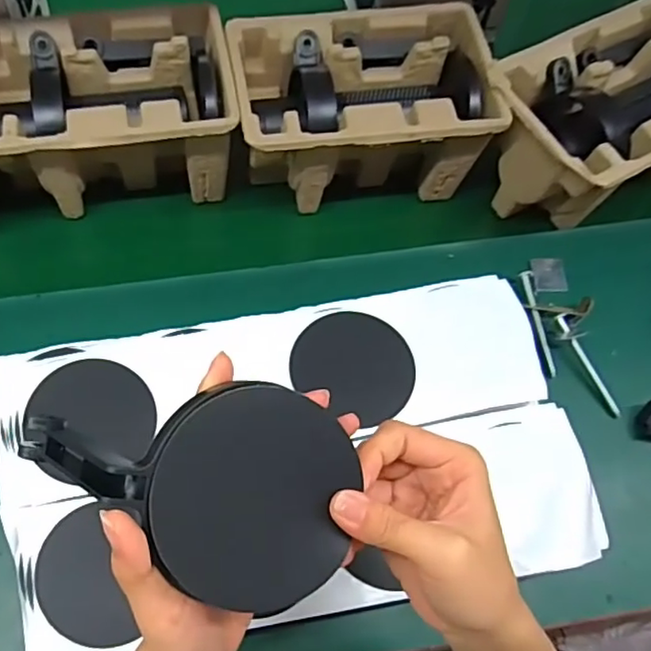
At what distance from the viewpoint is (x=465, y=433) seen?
458mm

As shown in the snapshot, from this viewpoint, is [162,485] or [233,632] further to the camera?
[233,632]

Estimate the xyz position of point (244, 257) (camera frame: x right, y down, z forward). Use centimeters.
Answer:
(-8.8, -6.8, 63.4)

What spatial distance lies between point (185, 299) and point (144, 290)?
39 millimetres

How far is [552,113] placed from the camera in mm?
591

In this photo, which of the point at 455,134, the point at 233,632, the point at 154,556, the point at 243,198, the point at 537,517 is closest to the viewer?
the point at 154,556

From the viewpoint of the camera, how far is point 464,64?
0.578 m

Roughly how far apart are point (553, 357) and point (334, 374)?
8.52 inches

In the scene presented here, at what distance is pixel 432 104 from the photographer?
53.8 centimetres

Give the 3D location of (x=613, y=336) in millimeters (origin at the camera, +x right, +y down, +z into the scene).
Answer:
(252, 15, 572)

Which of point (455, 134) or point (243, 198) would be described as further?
point (243, 198)

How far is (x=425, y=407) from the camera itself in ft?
1.667

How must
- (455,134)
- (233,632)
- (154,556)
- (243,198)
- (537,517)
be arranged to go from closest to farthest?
1. (154,556)
2. (233,632)
3. (537,517)
4. (455,134)
5. (243,198)

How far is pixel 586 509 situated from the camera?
43.8 centimetres

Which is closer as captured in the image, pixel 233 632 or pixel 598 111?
pixel 233 632

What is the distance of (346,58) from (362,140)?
0.092m

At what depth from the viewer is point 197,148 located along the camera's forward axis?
1.745ft

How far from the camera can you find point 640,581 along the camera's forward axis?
19.07 inches

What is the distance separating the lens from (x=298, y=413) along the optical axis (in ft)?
0.854

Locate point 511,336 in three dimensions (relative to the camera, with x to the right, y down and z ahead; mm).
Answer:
(145, 13, 502)

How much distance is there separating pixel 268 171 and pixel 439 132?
0.163 metres

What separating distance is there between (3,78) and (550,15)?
2.665 feet

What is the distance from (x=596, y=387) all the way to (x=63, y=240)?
0.524 metres
